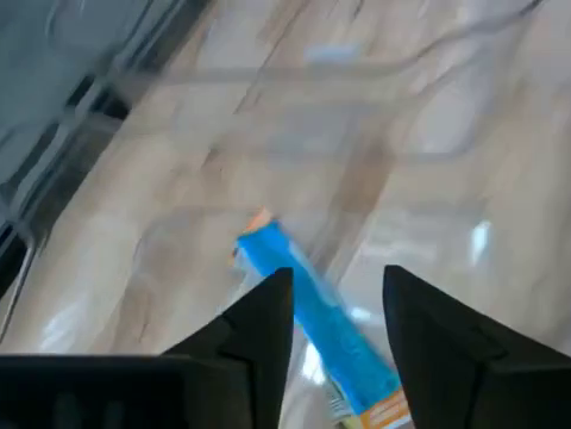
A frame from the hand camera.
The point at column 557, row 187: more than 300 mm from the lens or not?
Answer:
no
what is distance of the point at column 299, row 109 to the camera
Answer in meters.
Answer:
0.288 m
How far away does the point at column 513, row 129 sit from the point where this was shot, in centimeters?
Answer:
23.8 cm
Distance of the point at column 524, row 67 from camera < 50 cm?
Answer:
yes
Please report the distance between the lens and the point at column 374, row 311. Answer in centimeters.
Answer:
21.3 cm
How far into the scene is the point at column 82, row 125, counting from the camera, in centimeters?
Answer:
33.4 cm
